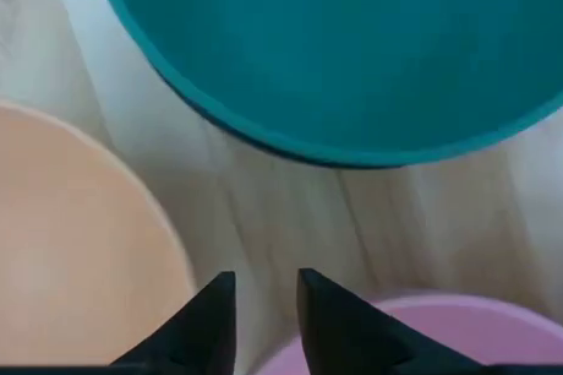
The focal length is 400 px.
lateral correction for the pink bowl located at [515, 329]:
8.2 cm right
forward gripper travel left to the pink bowl:
1.0 cm
vertical end effector jog to the pink bowl in wrist frame:
2.1 cm down
